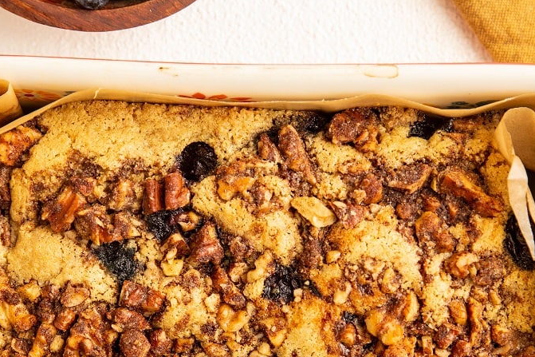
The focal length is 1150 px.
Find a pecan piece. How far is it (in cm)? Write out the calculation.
Position in the image: (296, 152)
Endpoints: (282, 126), (311, 183)
Size in the image = sqrt((311 - 282)**2 + (183 - 126)**2) = 64 px
Real size ~ 2.1 cm
Depth = focal length * real size / size in the image = 1150 * 2.1 / 64 = 37.7 cm
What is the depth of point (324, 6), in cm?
43.5
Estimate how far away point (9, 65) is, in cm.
37.0
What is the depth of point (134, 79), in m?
0.373
